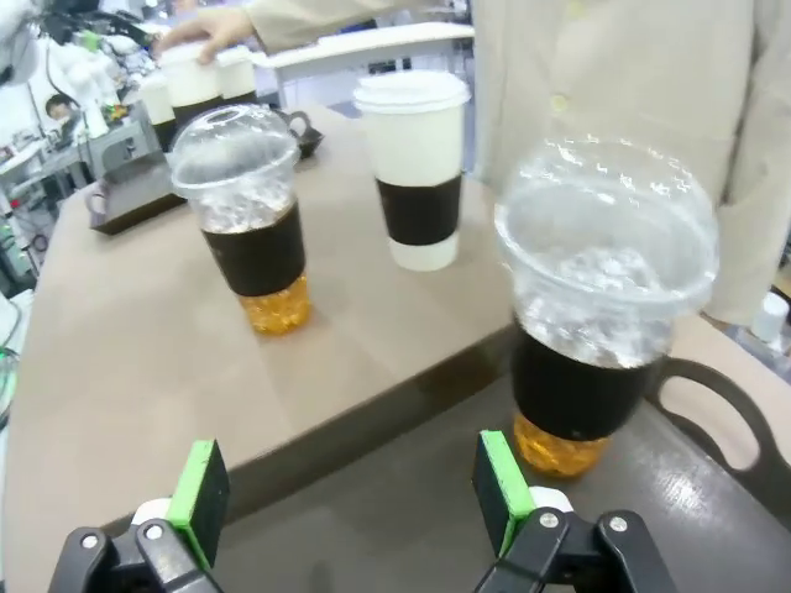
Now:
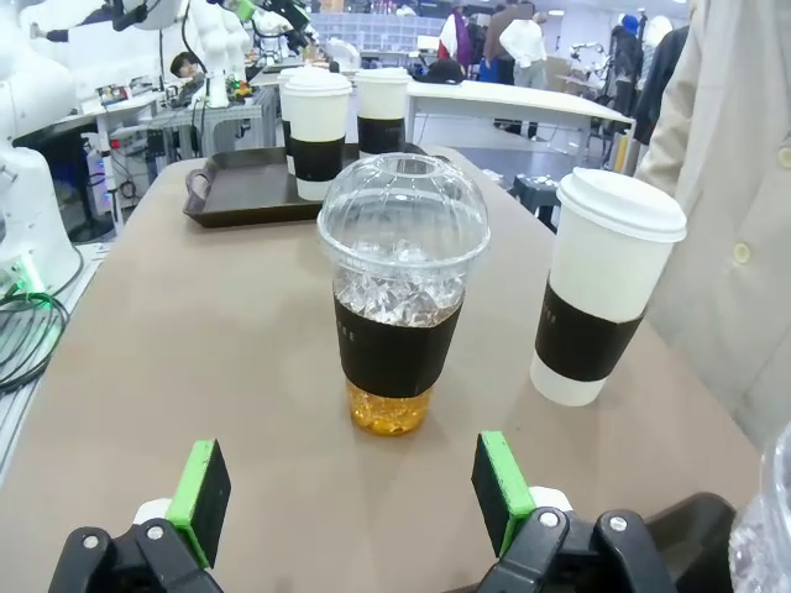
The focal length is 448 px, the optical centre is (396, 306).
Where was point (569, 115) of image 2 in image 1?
[429, 43]
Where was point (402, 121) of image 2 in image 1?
[256, 92]
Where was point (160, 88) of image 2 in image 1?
[41, 136]
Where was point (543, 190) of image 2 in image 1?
hidden
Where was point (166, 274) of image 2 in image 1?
[89, 282]
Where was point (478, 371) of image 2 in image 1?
[351, 266]
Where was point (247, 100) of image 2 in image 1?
[125, 120]
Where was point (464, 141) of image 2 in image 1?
[341, 95]
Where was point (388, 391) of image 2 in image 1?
[267, 289]
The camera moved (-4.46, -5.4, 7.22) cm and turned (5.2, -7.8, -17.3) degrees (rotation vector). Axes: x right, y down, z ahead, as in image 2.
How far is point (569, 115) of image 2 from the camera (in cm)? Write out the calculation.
In image 1: (429, 43)
Lens distortion: too large to triangulate
Estimated depth ≈ 184.1 cm
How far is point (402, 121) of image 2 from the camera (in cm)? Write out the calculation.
In image 1: (256, 92)
Lens distortion: too large to triangulate
Estimated depth ≈ 69.1 cm
